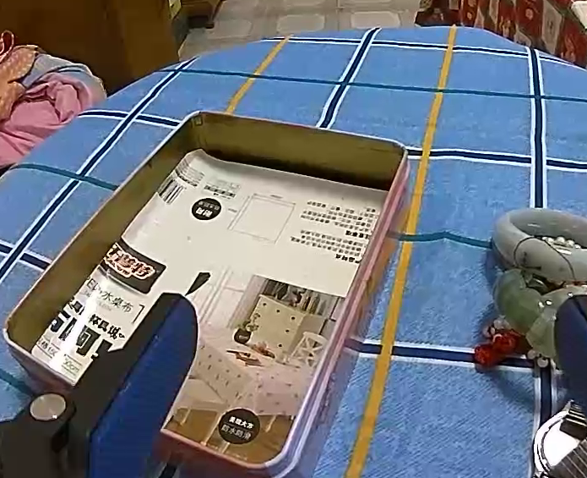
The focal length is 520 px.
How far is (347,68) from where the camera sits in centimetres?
43.0

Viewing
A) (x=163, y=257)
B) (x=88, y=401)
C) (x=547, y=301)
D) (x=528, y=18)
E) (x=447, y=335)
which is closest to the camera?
(x=88, y=401)

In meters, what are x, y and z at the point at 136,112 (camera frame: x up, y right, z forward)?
(0.101, -0.133, 0.411)

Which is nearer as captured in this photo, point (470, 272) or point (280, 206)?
point (470, 272)

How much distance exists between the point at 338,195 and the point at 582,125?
19.4 centimetres

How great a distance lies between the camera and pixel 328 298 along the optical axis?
0.275 metres

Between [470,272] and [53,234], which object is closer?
[470,272]

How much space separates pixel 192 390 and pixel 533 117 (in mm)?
301

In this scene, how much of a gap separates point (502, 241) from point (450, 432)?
10.3 cm

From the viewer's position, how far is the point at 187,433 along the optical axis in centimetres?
22.7

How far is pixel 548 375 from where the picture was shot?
0.738ft

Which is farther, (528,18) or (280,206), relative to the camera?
(528,18)

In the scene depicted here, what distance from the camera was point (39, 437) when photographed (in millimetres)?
73

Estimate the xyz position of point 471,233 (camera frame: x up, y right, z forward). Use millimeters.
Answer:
(2, 105, 296)

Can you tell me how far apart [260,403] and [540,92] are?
318mm

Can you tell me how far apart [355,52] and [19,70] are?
0.985 meters

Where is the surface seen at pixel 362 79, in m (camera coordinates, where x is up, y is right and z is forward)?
(0.132, 0.056, 0.415)

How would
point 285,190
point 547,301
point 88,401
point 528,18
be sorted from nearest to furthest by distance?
point 88,401
point 547,301
point 285,190
point 528,18

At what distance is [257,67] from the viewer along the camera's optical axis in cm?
44.4

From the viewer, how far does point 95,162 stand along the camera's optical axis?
1.208 ft

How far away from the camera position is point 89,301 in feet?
0.903

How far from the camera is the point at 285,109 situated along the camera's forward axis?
0.396 meters

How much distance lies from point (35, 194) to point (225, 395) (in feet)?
0.704
